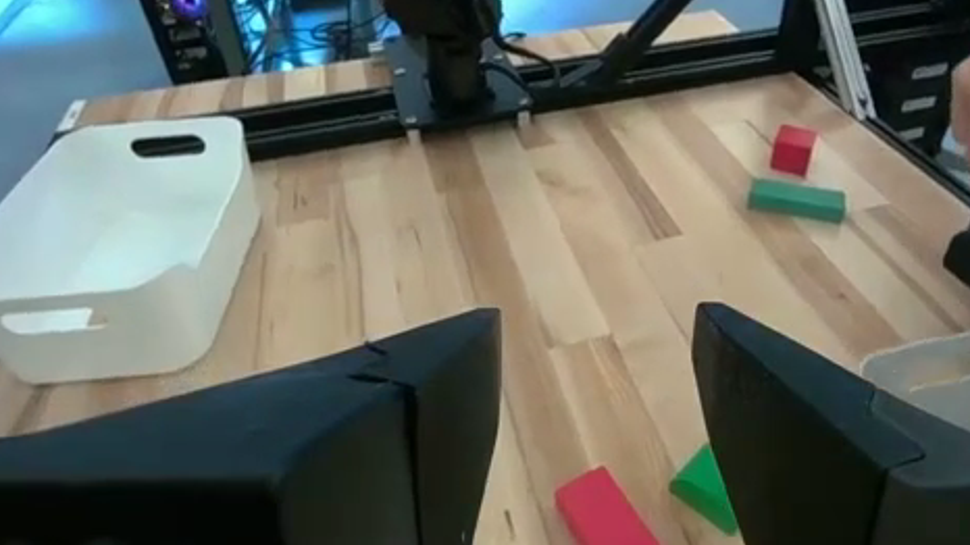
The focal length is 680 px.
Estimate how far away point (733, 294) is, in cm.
47.3
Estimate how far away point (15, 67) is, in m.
2.666
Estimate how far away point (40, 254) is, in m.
0.464
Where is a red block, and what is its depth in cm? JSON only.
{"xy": [594, 496], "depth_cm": 34.3}
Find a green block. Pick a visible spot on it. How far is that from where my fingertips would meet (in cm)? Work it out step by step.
Where the fingertips would meet: at (596, 336), depth ≈ 11.0 cm
Green block: at (810, 202), depth ≈ 53.3 cm
Ahead = object depth - fingertip depth = 53.3 - 11.0 = 42.3 cm
Right of the fingertips ≈ 20.9 cm
Down from the fingertips ≈ -3.2 cm
Straight-line distance = sqrt(ahead^2 + right^2 + down^2) = sqrt(42.3^2 + 20.9^2 + (-3.2)^2) = 47.3 cm
